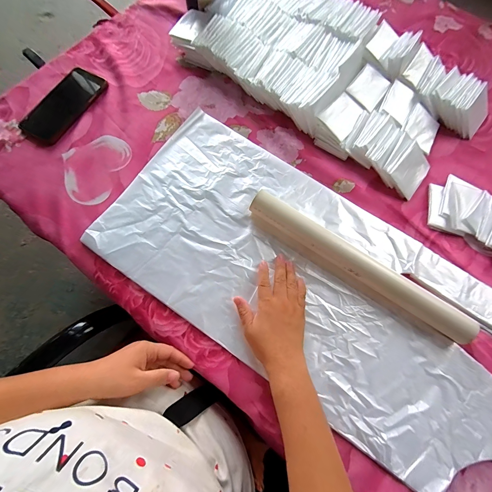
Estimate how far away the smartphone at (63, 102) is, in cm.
50.3
